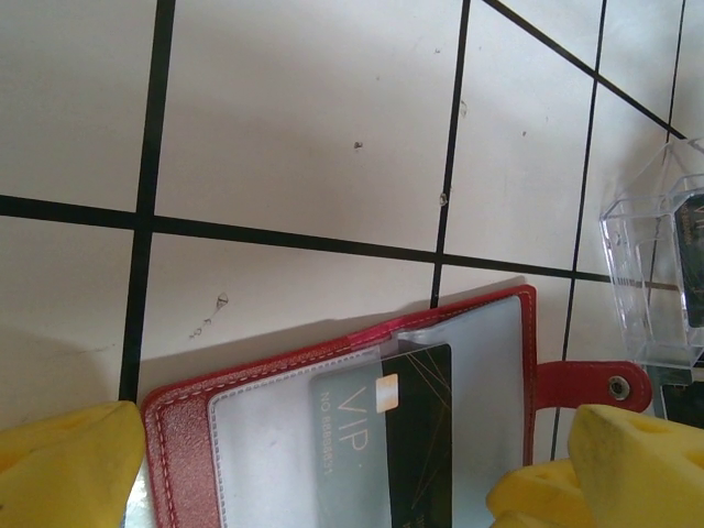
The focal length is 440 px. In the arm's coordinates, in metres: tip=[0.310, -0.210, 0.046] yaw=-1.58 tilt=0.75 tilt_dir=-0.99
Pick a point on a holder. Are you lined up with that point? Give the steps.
Holder: at (265, 385)
Going straight down, the gripper lands at: (286, 386)
Error right in the picture: about -0.006 m
Error up in the picture: about 0.001 m
Picture right, in the arm's axes = (cos(yaw), sin(yaw)) = (cos(-1.58), sin(-1.58)) = (-0.009, -1.000)
Picture up, in the arm's axes = (-sin(yaw), cos(yaw)) = (1.000, -0.009)
Move = error right * picture right + error up * picture up = -0.006 * (-0.009, -1.000) + 0.001 * (1.000, -0.009) = (0.001, 0.006) m
New position = tip + move = (0.310, -0.210) + (0.001, 0.006) = (0.311, -0.204) m
Length of the move = sqrt(0.001^2 + 0.006^2) = 0.006 m
Lined up (within 0.02 m)? 0.006 < 0.02, so yes
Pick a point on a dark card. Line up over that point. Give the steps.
Dark card: at (413, 441)
Going straight down, the gripper lands at: (286, 386)
Error right in the picture: about 0.045 m
Error up in the picture: about -0.028 m
Picture right, in the arm's axes = (cos(yaw), sin(yaw)) = (cos(-1.58), sin(-1.58)) = (-0.009, -1.000)
Picture up, in the arm's axes = (-sin(yaw), cos(yaw)) = (1.000, -0.009)
Move = error right * picture right + error up * picture up = 0.045 * (-0.009, -1.000) + (-0.028) * (1.000, -0.009) = (-0.028, -0.045) m
New position = tip + move = (0.310, -0.210) + (-0.028, -0.045) = (0.282, -0.255) m
Length of the move = sqrt((-0.028)^2 + (-0.045)^2) = 0.053 m
Lined up to begin with (within 0.02 m)? 0.053 >= 0.02, so no
